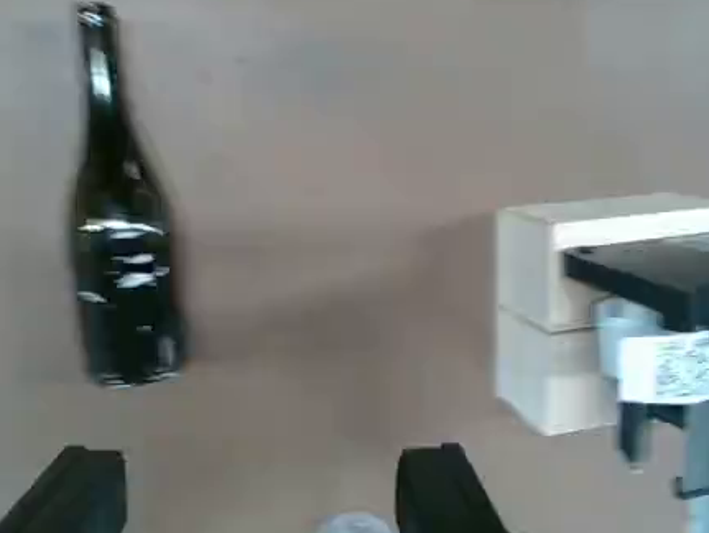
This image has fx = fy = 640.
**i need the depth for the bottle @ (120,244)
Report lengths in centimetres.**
46.6 centimetres.

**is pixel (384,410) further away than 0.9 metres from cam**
No.

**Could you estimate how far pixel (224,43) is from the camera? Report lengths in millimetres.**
532 millimetres.

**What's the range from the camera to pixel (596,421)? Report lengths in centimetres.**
60.3 centimetres.

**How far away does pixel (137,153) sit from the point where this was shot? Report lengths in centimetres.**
48.2 centimetres.

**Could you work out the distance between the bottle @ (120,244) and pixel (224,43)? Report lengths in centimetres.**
19.6 centimetres.

